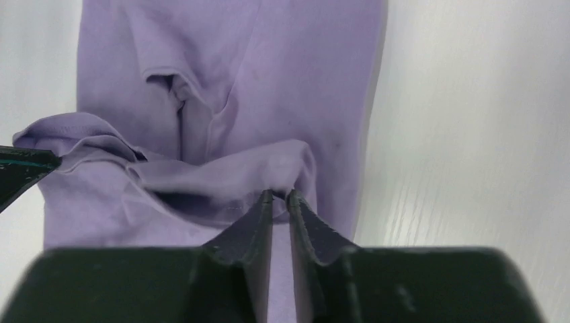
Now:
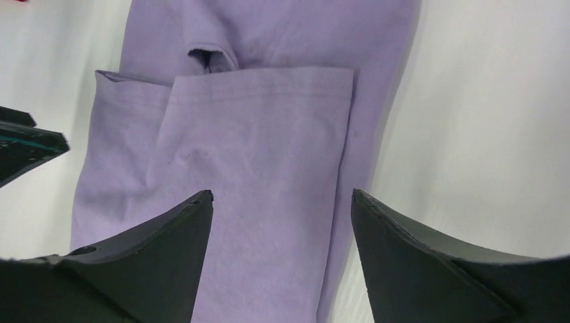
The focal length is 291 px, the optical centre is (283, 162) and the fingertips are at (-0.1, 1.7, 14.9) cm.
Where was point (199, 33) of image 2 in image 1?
[154, 57]
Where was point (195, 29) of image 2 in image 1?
[149, 54]
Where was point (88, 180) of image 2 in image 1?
[58, 231]
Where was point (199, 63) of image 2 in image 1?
[161, 87]
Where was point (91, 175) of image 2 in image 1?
[59, 226]
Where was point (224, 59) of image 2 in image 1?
[186, 80]
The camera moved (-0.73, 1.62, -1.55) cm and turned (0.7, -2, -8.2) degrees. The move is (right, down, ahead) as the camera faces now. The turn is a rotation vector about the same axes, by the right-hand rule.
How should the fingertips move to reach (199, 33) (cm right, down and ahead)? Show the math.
Same point in image 1: (154, 57)
Lens distortion: small
Without the rotation = (154, 57) rotated by (-0.7, 2, 8.2) degrees = (182, 46)
Disparity in x = 182 - 199 = -17 px
Pixels from centre = 182 - 283 = -101 px
Depth = (focal length * move right - pixels from centre * move ahead) / disparity = (291 * (-0.73) - (-101) * (-1.55)) / (-17) = (-212.43 - 156.55) / (-17) = -368.98 / (-17) = 21.7 cm
Right of the camera = (x - centre x) * depth / focal length = (199 - 283) * 21.7 / 291 = -6.3 cm
Down from the camera = (y - centre y) * depth / focal length = (33 - 162) * 21.7 / 291 = -9.6 cm
Offset = (right, down, depth) - fingertips = (-6.3, -9.6, 21.7) - (-0.1, 1.7, 14.9) = (-6.2, -11.3, 6.8) cm
Would the fingertips close on that exact spot? no
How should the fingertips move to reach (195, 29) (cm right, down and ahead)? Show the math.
Same point in image 1: (149, 54)
Lens distortion: small
Without the rotation = (149, 54) rotated by (-0.7, 2, 8.2) degrees = (178, 43)
Disparity in x = 178 - 195 = -17 px
Pixels from centre = 178 - 283 = -105 px
Depth = (focal length * move right - pixels from centre * move ahead) / disparity = (291 * (-0.73) - (-105) * (-1.55)) / (-17) = (-212.43 - 162.75) / (-17) = -375.18 / (-17) = 22.1 cm
Right of the camera: about -6.8 cm
Down from the camera: about -10.2 cm
Offset = (right, down, depth) - fingertips = (-6.8, -10.2, 22.1) - (-0.1, 1.7, 14.9) = (-6.7, -11.9, 7.2) cm
Would the fingertips close on that exact spot? no
